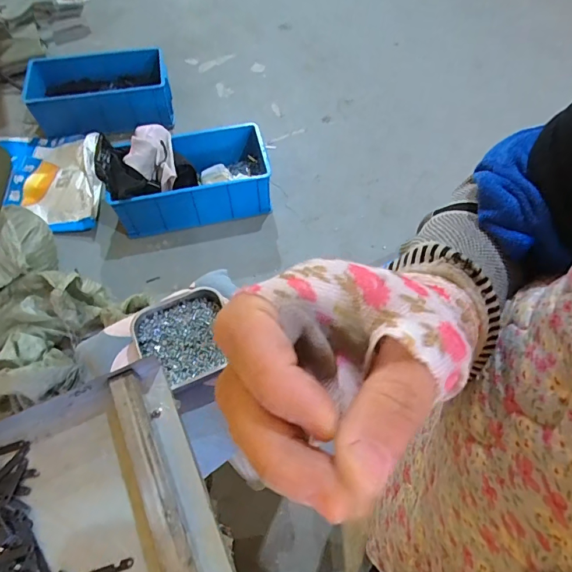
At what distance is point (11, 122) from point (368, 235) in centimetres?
171.7

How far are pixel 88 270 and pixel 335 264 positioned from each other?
163.9 centimetres

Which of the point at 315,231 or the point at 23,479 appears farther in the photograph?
the point at 315,231

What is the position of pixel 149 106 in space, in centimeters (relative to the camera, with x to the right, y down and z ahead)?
(-60.3, -79.3, 185.0)

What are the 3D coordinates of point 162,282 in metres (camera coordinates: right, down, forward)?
(-0.453, -0.012, 1.540)

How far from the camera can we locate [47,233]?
1496mm

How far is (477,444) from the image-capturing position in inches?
8.64

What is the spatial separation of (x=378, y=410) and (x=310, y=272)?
0.173 feet

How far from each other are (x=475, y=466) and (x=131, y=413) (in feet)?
1.181

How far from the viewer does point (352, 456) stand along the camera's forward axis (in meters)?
0.115

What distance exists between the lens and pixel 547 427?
18.0 cm

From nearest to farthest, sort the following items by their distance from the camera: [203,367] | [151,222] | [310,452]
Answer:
[310,452] → [203,367] → [151,222]

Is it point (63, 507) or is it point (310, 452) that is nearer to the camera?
point (310, 452)

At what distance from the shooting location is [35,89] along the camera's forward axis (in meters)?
1.743

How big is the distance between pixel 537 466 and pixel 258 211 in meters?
1.553

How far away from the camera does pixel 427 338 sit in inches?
5.41

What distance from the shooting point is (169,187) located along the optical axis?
151.2 centimetres

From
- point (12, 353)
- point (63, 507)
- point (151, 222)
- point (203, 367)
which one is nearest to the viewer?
point (63, 507)

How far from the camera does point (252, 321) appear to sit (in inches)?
4.92

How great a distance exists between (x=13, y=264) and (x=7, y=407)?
0.451 metres

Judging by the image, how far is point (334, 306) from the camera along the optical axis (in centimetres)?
14.4

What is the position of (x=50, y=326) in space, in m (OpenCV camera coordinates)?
(-0.775, 0.133, 1.377)

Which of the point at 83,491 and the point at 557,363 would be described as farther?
the point at 83,491
